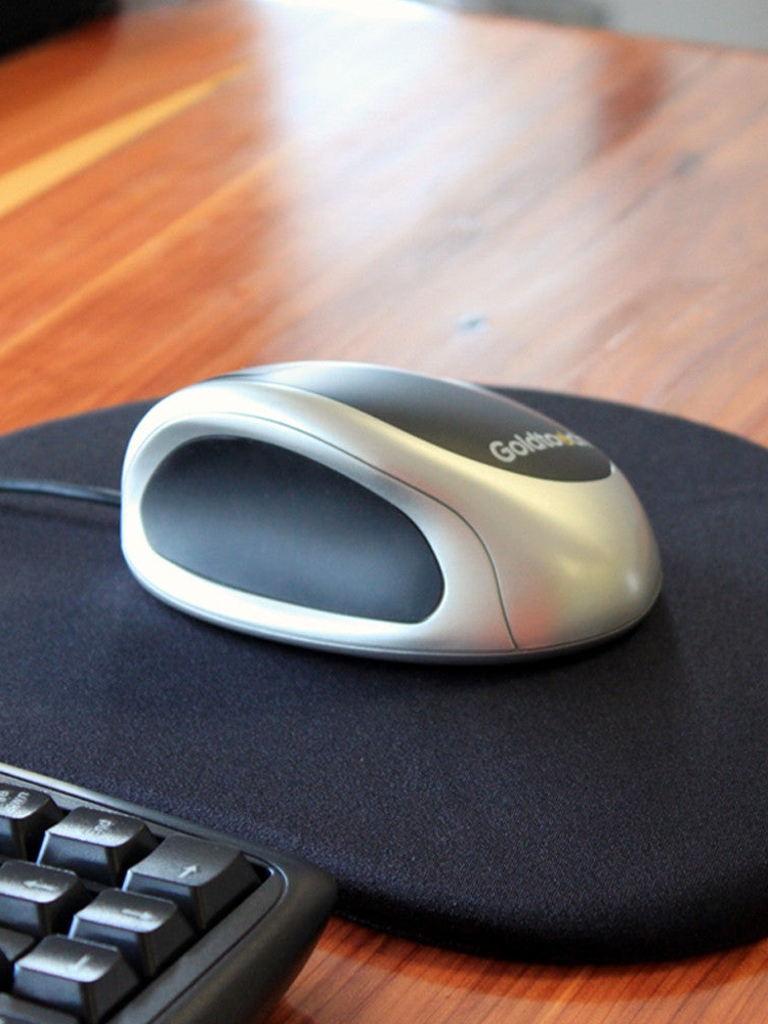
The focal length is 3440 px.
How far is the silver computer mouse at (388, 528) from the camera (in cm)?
69.9
